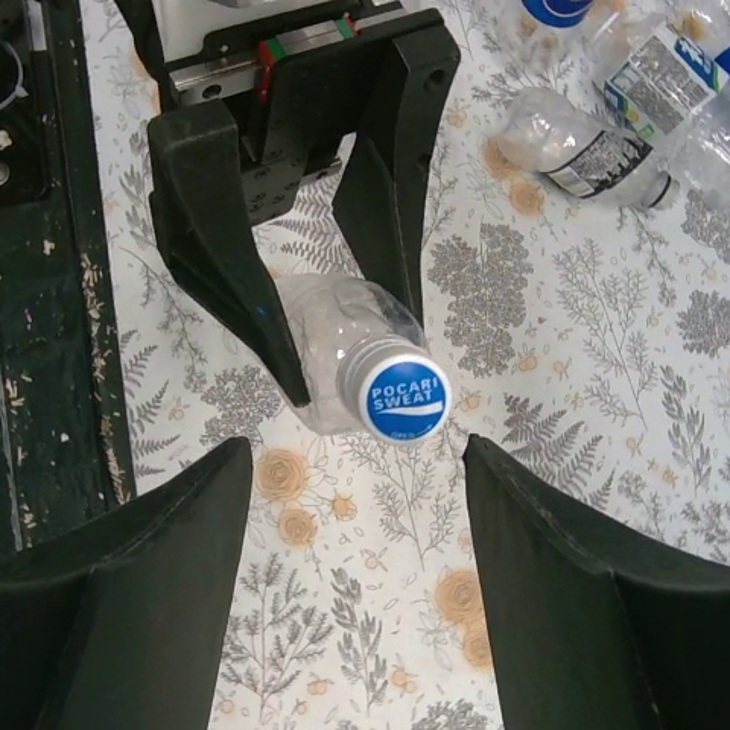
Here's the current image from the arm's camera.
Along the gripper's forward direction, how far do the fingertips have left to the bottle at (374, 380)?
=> The forward distance from the fingertips along the tool axis to the bottle at (374, 380) is 3.1 centimeters.
